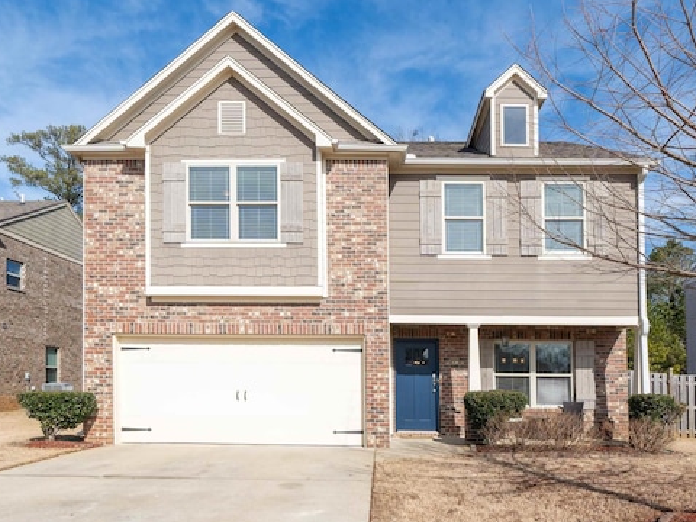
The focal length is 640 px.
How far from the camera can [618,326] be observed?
40.9 feet

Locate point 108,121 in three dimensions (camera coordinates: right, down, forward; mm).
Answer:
(-4428, -2585, 12079)

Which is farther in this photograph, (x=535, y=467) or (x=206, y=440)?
(x=206, y=440)

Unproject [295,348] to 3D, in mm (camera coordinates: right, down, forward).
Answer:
(-960, 1600, 11708)

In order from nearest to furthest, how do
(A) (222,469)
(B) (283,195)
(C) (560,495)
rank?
(C) (560,495), (A) (222,469), (B) (283,195)

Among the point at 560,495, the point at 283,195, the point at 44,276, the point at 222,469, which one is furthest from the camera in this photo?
the point at 44,276

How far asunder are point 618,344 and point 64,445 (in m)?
10.7

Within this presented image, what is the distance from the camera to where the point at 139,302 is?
1170 centimetres

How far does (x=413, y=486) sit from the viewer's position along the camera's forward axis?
318 inches

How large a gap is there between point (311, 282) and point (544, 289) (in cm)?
460

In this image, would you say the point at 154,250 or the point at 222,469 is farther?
the point at 154,250

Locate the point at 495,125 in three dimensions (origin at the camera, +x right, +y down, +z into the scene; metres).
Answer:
(3.00, -2.76, 12.99)

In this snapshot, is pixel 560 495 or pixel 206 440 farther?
pixel 206 440

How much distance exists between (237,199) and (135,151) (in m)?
2.06

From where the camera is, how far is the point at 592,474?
875cm

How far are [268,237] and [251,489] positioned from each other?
4.87m

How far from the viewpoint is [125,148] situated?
38.4ft

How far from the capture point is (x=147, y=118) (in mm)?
12321

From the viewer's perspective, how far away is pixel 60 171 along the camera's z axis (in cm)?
4006

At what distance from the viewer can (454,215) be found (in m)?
12.7

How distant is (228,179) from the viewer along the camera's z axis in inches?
459

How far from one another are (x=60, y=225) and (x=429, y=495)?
68.6 feet

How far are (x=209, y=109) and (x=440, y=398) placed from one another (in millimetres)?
7175
